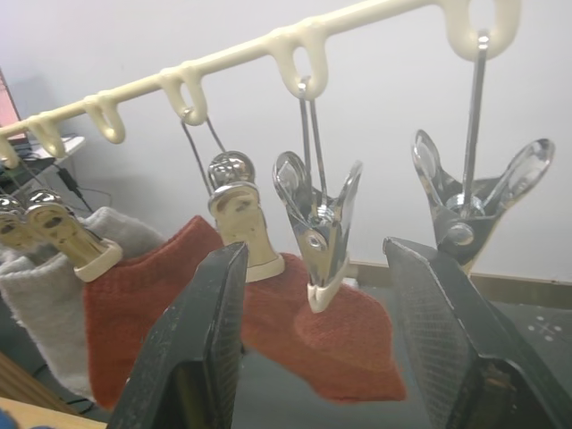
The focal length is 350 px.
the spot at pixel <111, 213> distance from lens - 20.1 cm
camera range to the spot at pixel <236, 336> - 7.9 cm
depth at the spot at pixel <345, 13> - 11.6 cm
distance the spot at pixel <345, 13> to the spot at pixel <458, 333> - 10.3 cm
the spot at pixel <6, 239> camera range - 19.0 cm
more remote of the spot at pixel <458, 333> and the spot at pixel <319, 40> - the spot at pixel <319, 40>
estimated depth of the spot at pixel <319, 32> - 12.1 cm
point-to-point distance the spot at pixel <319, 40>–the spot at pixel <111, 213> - 15.0 cm
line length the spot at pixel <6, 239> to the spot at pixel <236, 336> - 18.2 cm
